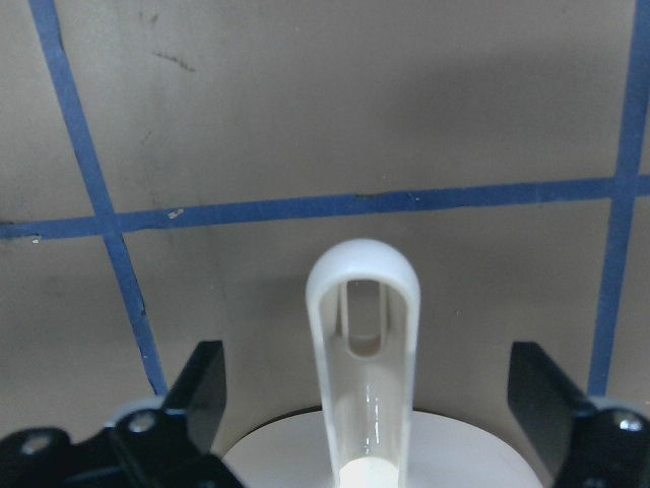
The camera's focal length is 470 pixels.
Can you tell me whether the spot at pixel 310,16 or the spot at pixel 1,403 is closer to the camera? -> The spot at pixel 310,16
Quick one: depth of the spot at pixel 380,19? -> 19.2 centimetres
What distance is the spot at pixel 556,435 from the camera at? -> 11.2 centimetres
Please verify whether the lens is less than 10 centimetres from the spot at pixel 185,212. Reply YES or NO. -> NO
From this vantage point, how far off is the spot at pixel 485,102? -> 19.9 centimetres
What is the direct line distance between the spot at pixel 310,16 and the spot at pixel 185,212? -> 10.5 centimetres
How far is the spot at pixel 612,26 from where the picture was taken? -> 18.6 centimetres
